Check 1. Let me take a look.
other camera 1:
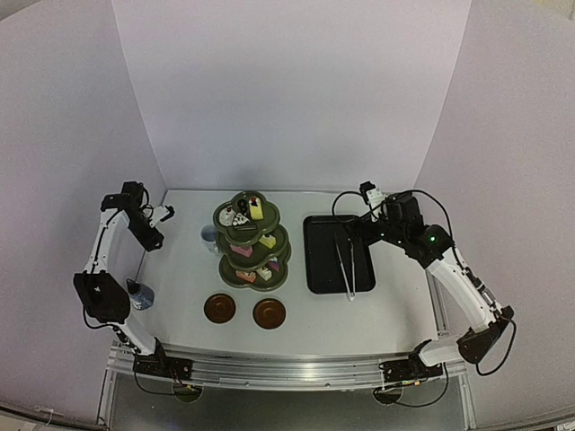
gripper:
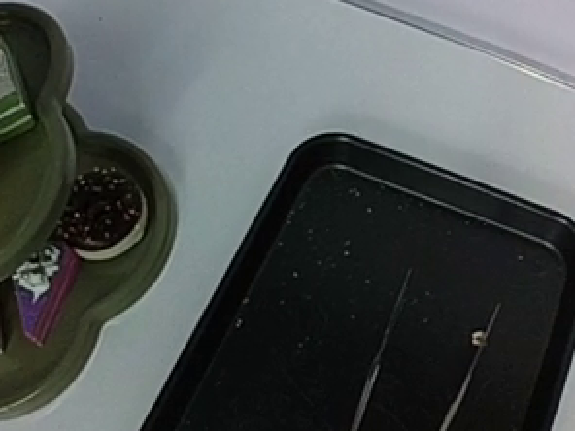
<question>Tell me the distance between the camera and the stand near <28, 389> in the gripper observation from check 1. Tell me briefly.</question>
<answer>Roughly 0.428 meters.</answer>
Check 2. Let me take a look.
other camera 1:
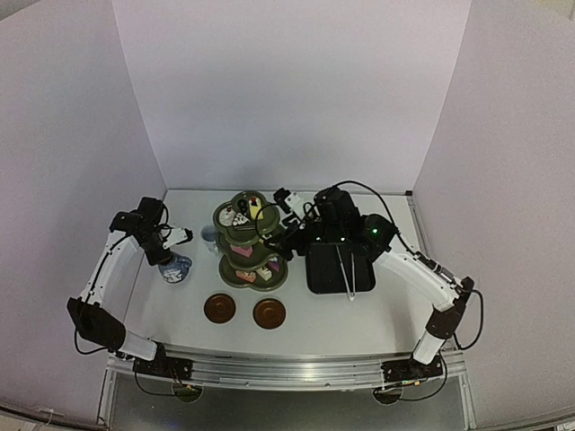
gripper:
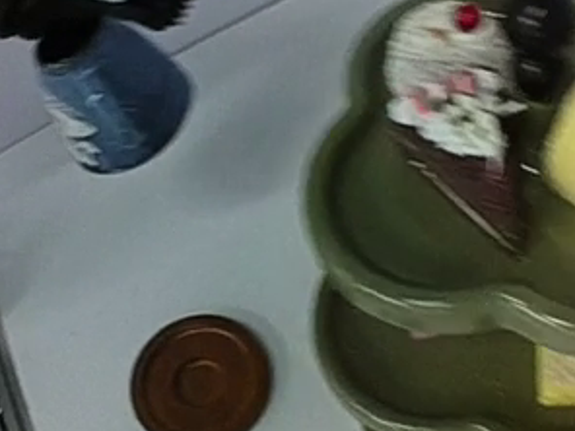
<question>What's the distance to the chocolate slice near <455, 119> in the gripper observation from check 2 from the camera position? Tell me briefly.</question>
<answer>About 0.233 meters.</answer>
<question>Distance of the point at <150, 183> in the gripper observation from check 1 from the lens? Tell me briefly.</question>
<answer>0.500 meters, roughly.</answer>
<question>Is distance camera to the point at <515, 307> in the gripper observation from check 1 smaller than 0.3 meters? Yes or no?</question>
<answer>no</answer>
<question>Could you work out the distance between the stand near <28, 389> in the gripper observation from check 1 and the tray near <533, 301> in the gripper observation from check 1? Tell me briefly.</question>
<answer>Just about 0.362 meters.</answer>
